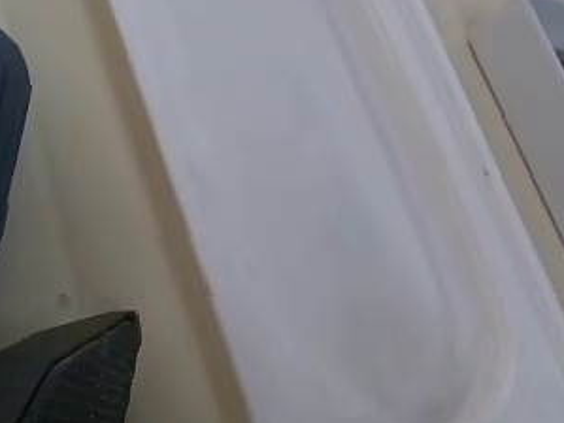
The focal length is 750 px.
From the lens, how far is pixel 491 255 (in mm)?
175

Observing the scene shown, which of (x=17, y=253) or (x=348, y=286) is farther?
(x=348, y=286)

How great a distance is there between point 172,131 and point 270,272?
0.03m

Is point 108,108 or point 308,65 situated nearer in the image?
point 108,108

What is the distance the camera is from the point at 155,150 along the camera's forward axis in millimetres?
135

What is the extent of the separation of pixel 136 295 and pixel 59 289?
1.2 centimetres

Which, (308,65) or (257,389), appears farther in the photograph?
(308,65)

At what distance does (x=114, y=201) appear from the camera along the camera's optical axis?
12.4cm

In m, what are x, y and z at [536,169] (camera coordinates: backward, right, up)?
(-0.211, 0.073, 0.012)

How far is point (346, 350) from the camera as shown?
5.29 inches

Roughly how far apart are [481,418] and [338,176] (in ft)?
0.19

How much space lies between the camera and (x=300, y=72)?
0.17 meters

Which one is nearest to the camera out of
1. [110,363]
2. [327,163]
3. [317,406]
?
[110,363]

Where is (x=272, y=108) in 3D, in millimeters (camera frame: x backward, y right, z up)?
(-159, -2, 21)

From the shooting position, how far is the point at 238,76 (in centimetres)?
15.7

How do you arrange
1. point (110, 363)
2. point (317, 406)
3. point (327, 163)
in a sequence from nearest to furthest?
1. point (110, 363)
2. point (317, 406)
3. point (327, 163)

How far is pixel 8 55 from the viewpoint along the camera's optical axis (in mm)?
115

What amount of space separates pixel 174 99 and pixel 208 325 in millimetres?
46

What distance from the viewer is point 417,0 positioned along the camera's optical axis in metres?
0.21

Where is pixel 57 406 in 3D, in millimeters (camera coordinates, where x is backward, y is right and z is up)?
(-77, -23, -20)

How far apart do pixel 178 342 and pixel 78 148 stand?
0.120 ft

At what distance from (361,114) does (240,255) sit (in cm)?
5.9

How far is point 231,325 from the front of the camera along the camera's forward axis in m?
0.12
